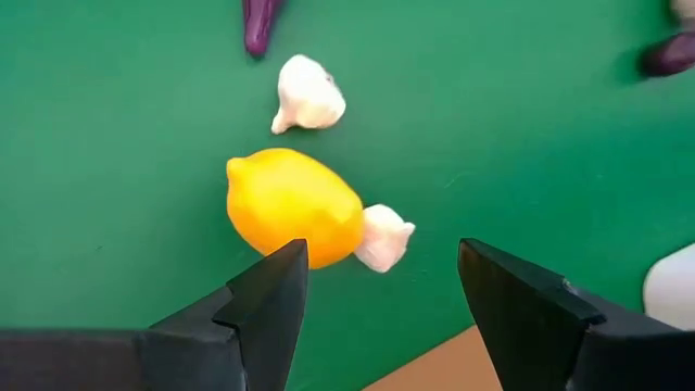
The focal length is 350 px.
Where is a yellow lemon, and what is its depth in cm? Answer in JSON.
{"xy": [293, 206], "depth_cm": 15.1}
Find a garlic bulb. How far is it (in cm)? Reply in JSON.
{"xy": [382, 236], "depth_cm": 18.5}
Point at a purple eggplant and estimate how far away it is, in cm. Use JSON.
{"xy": [258, 25], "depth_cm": 16.9}
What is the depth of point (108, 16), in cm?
16.4
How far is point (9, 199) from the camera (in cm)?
16.2
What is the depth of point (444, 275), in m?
0.221
